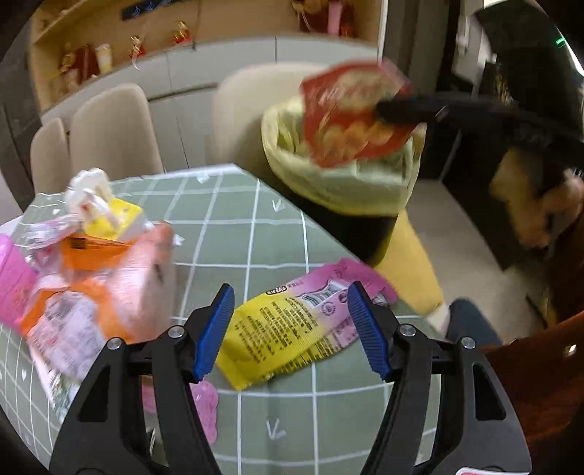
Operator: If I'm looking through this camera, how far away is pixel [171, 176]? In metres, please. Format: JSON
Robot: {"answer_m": 0.262}
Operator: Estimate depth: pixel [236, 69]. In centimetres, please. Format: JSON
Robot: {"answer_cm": 66.9}
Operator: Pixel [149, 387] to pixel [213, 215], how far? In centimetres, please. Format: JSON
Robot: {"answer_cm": 16.8}
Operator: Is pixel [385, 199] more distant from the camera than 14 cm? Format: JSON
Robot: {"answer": true}
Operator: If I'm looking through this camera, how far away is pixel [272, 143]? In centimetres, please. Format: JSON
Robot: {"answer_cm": 27.2}
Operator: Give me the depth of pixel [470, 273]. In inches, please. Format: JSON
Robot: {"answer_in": 40.3}
